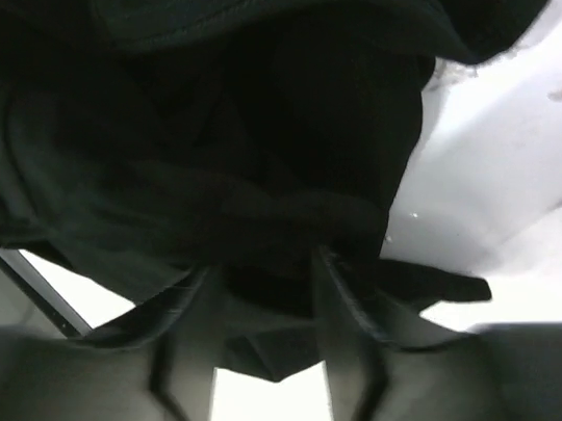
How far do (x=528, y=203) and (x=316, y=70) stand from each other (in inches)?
3.50

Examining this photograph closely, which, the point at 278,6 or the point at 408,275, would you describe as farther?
the point at 408,275

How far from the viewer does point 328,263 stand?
0.124 metres

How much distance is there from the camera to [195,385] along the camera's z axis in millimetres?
81

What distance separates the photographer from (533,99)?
132 mm

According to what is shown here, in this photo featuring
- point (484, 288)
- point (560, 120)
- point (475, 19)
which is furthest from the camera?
point (484, 288)

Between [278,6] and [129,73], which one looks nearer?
[278,6]

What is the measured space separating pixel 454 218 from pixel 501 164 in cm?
2.7

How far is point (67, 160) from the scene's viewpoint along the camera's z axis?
0.328 feet

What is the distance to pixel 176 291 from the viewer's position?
101 mm

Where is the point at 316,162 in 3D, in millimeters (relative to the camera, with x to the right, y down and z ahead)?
(13, -17, 145)

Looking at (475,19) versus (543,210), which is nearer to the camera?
(475,19)

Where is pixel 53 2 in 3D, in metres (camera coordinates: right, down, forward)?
(-0.061, -0.056, 0.106)

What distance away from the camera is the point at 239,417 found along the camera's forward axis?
275mm

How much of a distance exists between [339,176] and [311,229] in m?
0.023

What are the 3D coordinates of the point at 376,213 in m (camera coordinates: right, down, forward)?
(0.034, 0.001, 0.148)

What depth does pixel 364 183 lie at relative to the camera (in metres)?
0.144

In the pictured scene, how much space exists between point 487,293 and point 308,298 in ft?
0.220

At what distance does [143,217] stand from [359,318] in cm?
6.2

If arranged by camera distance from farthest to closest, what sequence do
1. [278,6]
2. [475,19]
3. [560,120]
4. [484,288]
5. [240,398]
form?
[240,398] > [484,288] > [560,120] > [475,19] > [278,6]

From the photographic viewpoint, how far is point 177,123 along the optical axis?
0.420ft

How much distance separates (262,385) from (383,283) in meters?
0.133

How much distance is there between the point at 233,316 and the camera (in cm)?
14.9
